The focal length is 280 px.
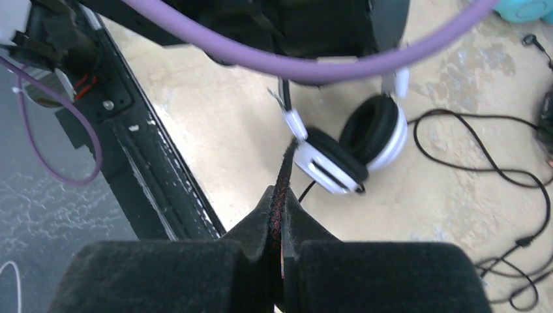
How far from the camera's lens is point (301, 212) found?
103 millimetres

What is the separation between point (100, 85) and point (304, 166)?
1.121 feet

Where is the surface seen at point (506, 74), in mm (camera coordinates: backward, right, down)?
(-444, 357, -138)

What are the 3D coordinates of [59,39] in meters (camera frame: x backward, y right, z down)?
(-0.327, -0.260, -0.142)

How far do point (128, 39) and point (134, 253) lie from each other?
51.1 centimetres

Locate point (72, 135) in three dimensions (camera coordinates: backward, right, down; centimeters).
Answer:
(-43.5, -32.6, -4.0)

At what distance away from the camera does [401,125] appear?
1.111ft

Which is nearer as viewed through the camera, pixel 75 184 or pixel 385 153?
pixel 385 153

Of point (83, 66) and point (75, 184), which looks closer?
point (83, 66)

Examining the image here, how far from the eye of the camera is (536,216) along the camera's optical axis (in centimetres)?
44.5

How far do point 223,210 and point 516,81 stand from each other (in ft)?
1.664

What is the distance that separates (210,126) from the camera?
444 millimetres

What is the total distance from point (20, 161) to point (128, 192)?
0.176 metres

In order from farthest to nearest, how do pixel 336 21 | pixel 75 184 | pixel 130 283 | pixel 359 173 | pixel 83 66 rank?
pixel 75 184 → pixel 83 66 → pixel 359 173 → pixel 336 21 → pixel 130 283

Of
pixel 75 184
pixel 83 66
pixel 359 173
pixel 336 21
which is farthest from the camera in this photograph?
pixel 75 184

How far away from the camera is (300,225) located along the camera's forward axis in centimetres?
9.0

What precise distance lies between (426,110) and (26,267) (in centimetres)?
67.0

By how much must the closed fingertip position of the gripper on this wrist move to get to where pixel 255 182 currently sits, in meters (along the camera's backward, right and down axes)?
(-0.295, -0.040, 0.018)

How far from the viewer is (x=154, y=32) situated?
5.46 inches

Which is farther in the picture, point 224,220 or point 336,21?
point 224,220

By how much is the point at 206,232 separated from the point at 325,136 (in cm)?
24.2

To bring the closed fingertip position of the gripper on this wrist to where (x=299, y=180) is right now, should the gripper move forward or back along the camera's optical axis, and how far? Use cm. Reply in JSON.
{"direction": "forward", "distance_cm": 29.5}

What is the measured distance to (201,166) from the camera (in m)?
0.444

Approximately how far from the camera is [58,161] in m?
0.435

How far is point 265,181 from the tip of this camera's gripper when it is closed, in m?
0.296

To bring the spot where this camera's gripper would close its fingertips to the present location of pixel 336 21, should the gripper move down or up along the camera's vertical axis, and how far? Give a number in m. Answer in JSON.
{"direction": "up", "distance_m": 0.078}

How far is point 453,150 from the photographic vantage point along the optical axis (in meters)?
0.445
